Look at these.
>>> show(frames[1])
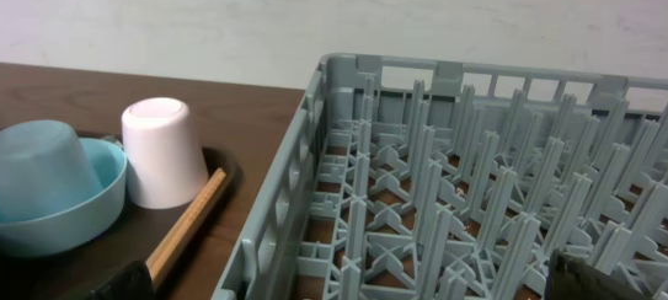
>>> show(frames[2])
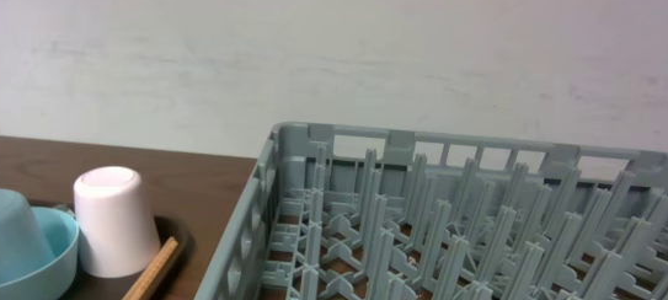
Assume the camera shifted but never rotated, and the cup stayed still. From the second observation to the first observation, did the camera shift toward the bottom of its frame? yes
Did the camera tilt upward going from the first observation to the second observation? yes
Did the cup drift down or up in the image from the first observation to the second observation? down
